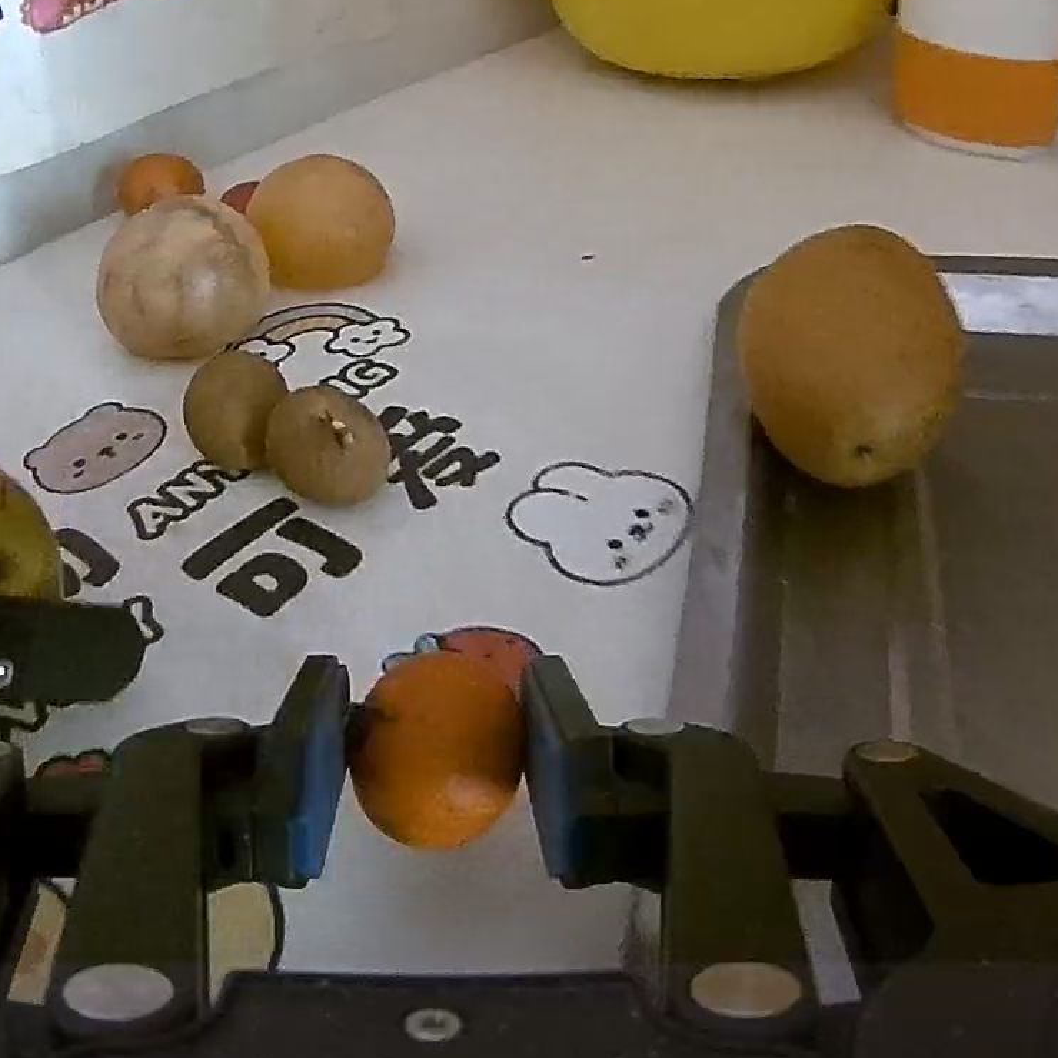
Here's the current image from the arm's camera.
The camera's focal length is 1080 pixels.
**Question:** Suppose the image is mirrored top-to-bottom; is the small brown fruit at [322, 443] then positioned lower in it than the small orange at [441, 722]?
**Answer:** yes

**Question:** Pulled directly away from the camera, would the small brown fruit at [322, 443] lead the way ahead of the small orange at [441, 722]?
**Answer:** yes

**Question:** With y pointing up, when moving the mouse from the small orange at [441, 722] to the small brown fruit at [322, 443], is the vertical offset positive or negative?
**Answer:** positive

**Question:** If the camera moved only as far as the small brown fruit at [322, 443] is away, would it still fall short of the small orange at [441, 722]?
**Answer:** no

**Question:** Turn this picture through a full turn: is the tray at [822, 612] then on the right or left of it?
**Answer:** right

